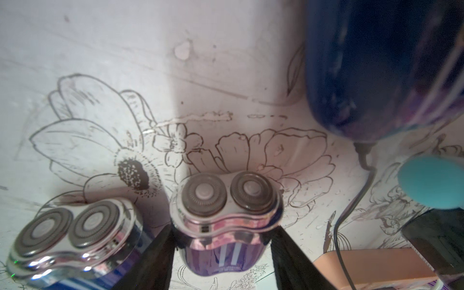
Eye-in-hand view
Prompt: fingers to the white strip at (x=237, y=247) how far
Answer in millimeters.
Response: The white strip at (x=237, y=247) is 22 mm away.

